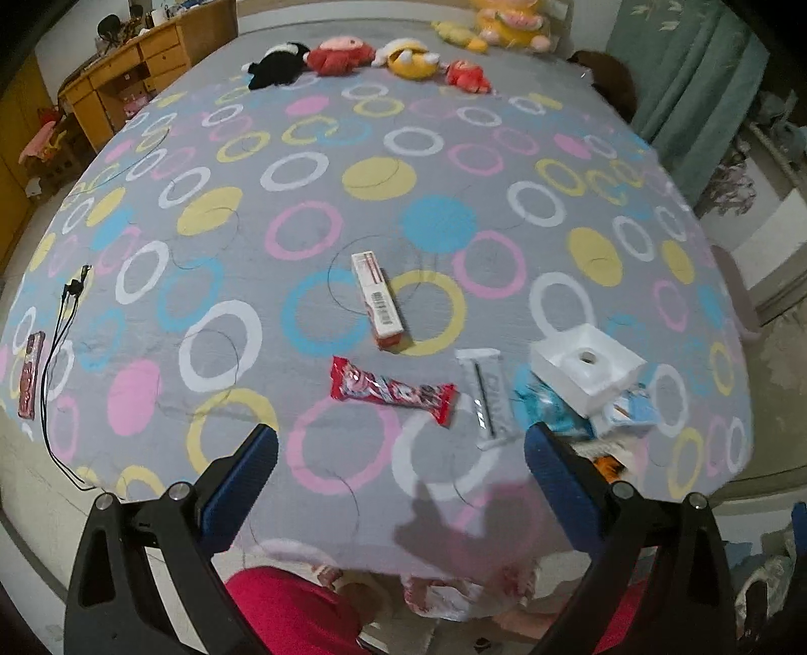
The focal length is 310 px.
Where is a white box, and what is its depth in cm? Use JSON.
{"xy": [586, 367], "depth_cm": 26.8}
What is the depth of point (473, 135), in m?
0.49
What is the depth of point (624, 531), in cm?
4.8
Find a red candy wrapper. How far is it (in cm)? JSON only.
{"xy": [348, 381], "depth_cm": 27.9}
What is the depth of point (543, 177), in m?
0.46
